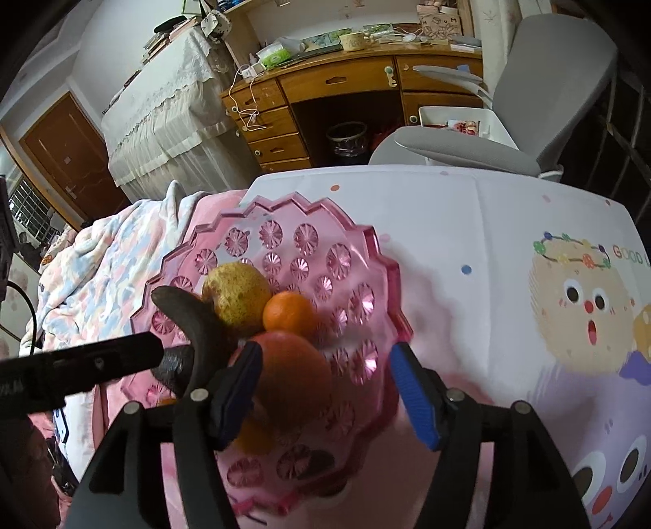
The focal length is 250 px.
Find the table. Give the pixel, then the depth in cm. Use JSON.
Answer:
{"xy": [468, 228], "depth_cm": 23.0}

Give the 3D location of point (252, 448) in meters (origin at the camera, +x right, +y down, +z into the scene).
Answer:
(-0.051, 0.115, 0.138)

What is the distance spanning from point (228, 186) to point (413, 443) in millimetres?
1519

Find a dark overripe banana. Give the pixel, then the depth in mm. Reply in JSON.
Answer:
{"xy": [195, 322], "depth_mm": 177}

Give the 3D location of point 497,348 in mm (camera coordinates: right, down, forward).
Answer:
(142, 56, 166)

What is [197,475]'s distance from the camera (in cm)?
4.2

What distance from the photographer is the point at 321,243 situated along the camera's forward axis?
0.703ft

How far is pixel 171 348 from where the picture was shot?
18.1 centimetres

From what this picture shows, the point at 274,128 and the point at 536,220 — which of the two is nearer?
the point at 536,220

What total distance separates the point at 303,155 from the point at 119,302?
1.058 metres

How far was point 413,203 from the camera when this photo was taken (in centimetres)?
26.8

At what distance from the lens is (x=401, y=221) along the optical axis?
0.260m

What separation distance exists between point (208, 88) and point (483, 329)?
57.90 inches

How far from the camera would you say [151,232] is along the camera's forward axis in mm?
690

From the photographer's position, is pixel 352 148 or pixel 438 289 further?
pixel 352 148

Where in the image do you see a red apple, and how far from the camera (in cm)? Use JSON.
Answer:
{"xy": [297, 374], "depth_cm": 13.6}

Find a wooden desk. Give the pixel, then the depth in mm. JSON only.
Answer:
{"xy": [337, 90], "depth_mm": 789}

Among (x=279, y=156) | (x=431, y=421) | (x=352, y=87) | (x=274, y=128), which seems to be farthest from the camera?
(x=279, y=156)

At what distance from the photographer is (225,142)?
113.3cm

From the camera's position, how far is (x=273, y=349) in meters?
0.140

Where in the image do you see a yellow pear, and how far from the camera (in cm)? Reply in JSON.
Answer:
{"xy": [238, 297], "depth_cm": 19.5}

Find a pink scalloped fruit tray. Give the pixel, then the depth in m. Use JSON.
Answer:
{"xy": [366, 252], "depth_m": 0.173}

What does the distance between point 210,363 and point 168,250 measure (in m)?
0.582
